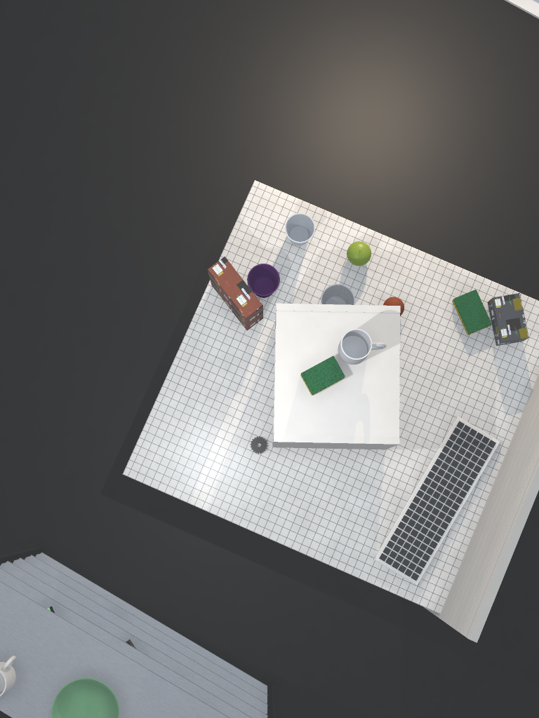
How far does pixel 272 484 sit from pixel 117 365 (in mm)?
1040

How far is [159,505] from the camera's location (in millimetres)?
3738

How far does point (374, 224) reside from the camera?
3.854 metres

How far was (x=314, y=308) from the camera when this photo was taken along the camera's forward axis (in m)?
2.684

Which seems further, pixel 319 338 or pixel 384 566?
pixel 384 566

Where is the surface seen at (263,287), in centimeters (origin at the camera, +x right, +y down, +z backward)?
(-1.6, -19.0, -300.5)

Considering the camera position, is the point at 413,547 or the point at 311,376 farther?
the point at 413,547

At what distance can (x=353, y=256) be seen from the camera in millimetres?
2965

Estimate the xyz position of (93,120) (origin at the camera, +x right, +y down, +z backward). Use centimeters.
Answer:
(-60.7, -82.3, -389.5)

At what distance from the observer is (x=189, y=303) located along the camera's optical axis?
382.0 cm

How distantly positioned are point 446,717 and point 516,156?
189.9 centimetres

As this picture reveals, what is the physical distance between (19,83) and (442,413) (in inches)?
77.24

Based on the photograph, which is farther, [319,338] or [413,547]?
[413,547]

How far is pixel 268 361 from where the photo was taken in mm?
2986

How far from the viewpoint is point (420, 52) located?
12.888 ft

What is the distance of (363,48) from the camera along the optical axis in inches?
154.72

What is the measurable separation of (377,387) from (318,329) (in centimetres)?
19.5
